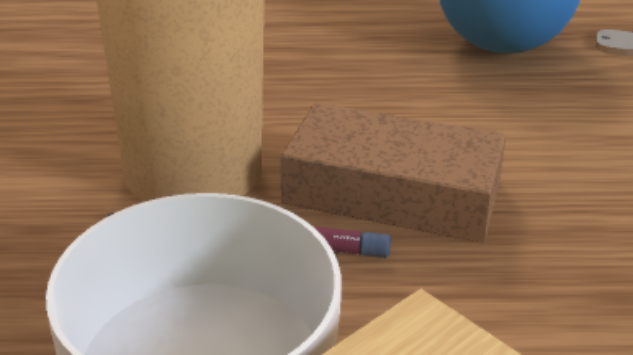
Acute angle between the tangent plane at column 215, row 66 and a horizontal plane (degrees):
88
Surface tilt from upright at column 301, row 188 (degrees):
0
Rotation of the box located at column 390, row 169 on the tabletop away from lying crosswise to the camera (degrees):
17
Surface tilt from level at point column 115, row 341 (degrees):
0
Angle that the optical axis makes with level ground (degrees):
35
